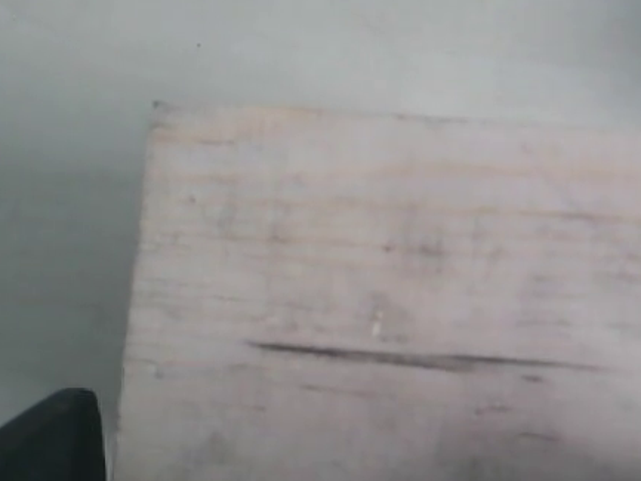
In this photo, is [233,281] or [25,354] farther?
[25,354]

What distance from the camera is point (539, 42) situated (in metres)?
0.176

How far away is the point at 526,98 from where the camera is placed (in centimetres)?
17.6

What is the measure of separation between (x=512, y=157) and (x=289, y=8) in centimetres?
10.7

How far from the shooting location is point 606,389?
9.3 cm

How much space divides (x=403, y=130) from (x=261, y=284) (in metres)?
0.029

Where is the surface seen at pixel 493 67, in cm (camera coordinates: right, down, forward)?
(4.3, -4.3, 17.8)

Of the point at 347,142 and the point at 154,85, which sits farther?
the point at 154,85

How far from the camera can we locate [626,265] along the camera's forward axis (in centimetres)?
9.4

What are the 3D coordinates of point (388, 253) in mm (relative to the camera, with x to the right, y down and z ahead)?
(9, 2, 99)

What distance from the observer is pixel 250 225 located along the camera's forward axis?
0.333ft

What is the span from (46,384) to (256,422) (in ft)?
0.368

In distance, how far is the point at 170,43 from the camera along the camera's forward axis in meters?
0.192

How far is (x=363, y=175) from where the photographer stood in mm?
100

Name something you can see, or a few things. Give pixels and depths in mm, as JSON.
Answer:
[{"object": "thin dark slit", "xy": [419, 358], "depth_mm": 97}]

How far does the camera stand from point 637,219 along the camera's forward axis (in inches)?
3.70

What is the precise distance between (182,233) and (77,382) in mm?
105

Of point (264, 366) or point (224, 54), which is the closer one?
point (264, 366)
